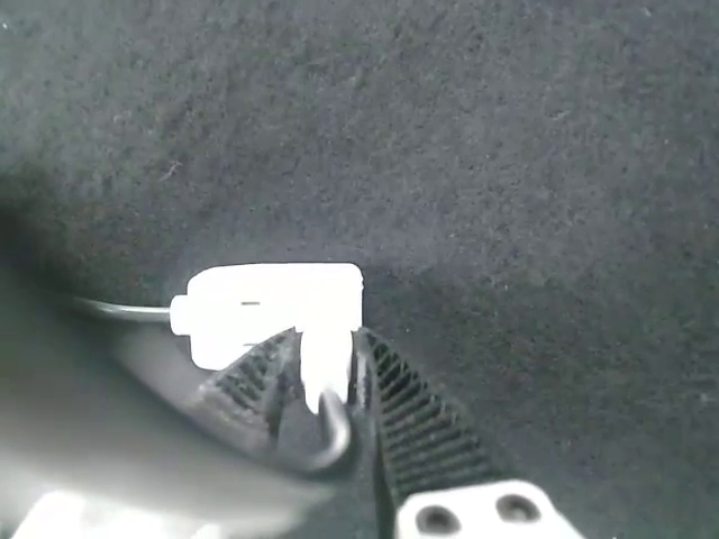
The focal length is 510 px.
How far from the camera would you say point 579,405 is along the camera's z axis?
161 mm

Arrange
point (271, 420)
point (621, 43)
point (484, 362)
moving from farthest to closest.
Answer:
point (484, 362), point (621, 43), point (271, 420)

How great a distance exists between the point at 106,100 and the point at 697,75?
16.8cm

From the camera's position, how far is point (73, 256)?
16.4cm

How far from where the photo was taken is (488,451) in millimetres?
87

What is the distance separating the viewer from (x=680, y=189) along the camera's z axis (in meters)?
0.145

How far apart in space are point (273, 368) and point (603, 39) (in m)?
0.123

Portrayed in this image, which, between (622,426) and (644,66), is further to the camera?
(622,426)

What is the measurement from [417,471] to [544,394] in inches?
3.63

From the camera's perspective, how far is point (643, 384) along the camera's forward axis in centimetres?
15.8

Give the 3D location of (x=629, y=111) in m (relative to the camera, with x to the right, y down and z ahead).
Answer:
(0.077, -0.042, 0.142)

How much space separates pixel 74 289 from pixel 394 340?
0.343 ft

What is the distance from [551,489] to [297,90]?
149mm

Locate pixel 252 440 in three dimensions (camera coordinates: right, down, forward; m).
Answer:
(-0.018, 0.031, 0.089)

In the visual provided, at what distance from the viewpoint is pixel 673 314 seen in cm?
15.3

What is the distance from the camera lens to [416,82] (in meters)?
0.145

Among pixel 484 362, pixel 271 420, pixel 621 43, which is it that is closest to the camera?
pixel 271 420

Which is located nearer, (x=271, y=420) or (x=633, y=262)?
(x=271, y=420)

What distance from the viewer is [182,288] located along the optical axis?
6.41 inches

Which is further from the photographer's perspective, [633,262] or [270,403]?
[633,262]

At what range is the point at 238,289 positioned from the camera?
14.1 cm

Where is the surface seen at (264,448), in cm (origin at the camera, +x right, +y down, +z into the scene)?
(-1.5, 3.2, 8.9)
